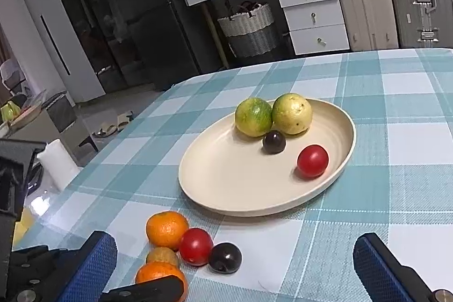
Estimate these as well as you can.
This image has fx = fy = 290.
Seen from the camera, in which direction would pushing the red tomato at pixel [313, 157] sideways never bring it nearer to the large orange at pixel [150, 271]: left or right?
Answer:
Right
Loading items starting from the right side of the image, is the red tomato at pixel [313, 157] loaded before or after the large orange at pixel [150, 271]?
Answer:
Before
